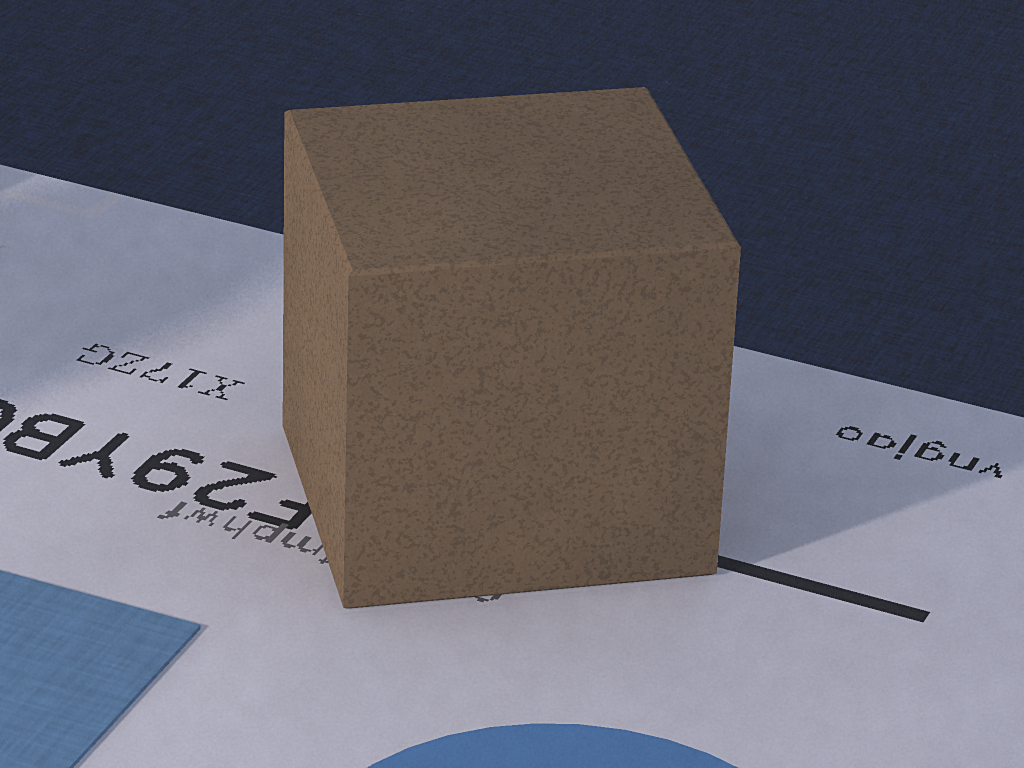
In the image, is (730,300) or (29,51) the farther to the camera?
(29,51)

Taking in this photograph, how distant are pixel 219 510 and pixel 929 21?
2271 millimetres

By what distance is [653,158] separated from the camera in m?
0.679

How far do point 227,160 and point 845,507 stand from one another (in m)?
1.982

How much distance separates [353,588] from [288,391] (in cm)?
5.9

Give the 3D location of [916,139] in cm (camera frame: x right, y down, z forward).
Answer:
(29.5, -17.8, 273.4)

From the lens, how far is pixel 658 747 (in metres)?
0.465

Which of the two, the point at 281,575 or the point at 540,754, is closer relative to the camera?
the point at 540,754

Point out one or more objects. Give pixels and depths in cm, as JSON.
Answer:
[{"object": "box", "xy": [505, 344], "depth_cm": 65.1}]

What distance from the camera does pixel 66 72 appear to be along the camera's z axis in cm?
278.2

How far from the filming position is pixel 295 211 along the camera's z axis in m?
0.689

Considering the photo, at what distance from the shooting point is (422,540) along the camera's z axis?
2.189 feet

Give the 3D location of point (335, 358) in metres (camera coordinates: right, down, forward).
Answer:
(-0.031, -0.004, 0.657)

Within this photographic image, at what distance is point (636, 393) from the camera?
0.662 meters

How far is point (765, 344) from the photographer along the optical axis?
2.458 meters

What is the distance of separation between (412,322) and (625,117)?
73 millimetres

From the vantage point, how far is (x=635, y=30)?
9.460 ft

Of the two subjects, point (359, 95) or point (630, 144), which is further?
point (359, 95)
